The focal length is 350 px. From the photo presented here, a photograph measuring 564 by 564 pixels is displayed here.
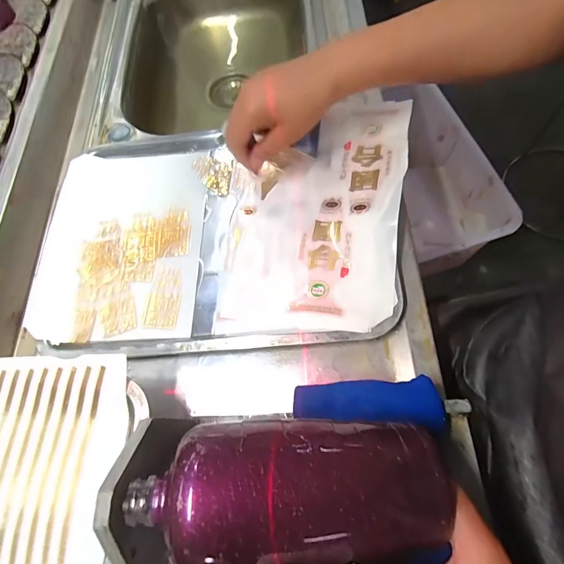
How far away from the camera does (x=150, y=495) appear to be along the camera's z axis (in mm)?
210

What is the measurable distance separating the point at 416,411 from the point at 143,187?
1.292 ft

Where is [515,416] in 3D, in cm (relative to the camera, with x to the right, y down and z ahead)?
(19.2, 11.1, 28.8)

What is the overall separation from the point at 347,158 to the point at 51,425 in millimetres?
388

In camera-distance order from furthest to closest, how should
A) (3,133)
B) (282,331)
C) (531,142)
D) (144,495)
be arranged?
(531,142), (3,133), (282,331), (144,495)

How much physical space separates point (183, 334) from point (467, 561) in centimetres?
28.3

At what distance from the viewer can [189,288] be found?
15.08 inches

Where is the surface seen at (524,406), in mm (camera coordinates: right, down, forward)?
(197, 102, 285)

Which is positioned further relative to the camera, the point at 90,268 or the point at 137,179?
the point at 137,179

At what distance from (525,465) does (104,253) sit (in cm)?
45.8

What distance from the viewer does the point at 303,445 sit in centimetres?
20.9

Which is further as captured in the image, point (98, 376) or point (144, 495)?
point (98, 376)

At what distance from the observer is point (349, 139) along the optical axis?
0.407m

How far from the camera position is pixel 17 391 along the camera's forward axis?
298mm

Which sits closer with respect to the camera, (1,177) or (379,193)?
(379,193)

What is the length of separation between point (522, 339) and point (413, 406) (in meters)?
0.106

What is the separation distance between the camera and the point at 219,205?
0.420 meters

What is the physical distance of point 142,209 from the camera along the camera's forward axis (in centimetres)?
43.0

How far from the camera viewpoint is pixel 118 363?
0.287 m

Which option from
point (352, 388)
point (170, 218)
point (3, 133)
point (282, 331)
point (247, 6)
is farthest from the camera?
point (247, 6)

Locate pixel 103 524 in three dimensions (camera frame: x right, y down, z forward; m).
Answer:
(-0.100, 0.136, 0.196)

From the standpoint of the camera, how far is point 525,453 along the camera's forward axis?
0.918 feet
